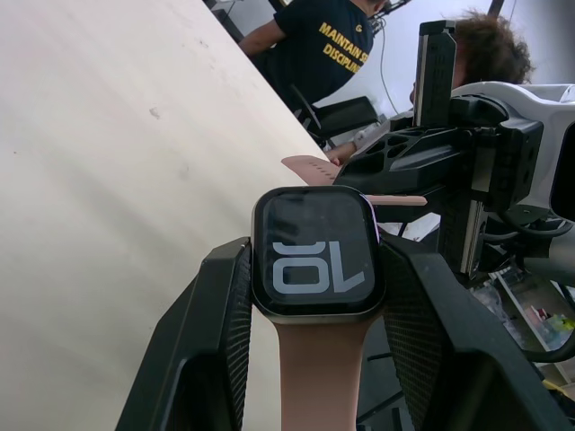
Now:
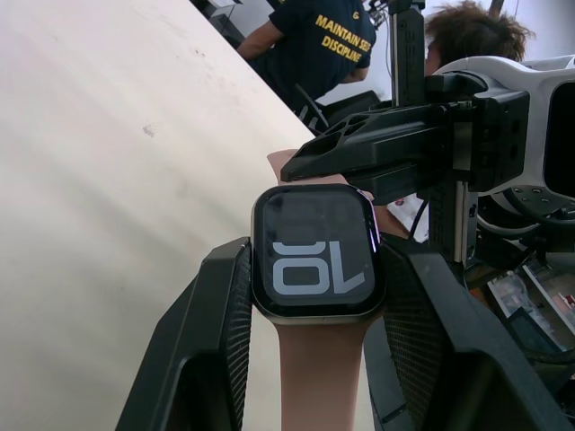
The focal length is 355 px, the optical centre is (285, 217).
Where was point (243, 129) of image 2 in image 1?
[243, 124]
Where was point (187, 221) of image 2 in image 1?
[188, 213]
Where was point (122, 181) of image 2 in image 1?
[125, 168]
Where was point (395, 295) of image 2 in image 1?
on the gripper
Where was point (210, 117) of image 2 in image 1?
[212, 109]
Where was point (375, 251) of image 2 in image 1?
on the gripper
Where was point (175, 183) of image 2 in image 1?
[177, 174]
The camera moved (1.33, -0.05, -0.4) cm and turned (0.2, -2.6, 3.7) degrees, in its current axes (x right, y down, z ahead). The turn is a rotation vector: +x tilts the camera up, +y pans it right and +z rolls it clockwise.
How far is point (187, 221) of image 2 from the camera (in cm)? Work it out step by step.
In image 1: (188, 213)
Lens distortion: small
With the camera's turn undone = (188, 213) rotated by (-0.2, 2.6, -3.7) degrees = (205, 220)
Parallax in x = 205 − 187 = 18 px
Pixels from centre = 205 − 285 = -80 px
Depth = (focal length × move right − pixels from centre × move ahead) / parallax = (355 × 1.33 − (-80) × (-0.4)) / 18 = (472.15 − 32) / 18 = 440.15 / 18 = 24.5 cm
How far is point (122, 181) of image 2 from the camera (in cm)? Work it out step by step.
In image 1: (125, 168)
Lens distortion: small
With the camera's turn undone = (125, 168) rotated by (-0.2, 2.6, -3.7) degrees = (141, 180)
Parallax in x = 141 − 122 = 19 px
Pixels from centre = 141 − 285 = -144 px
Depth = (focal length × move right − pixels from centre × move ahead) / parallax = (355 × 1.33 − (-144) × (-0.4)) / 19 = (472.15 − 57.6) / 19 = 414.55 / 19 = 21.8 cm
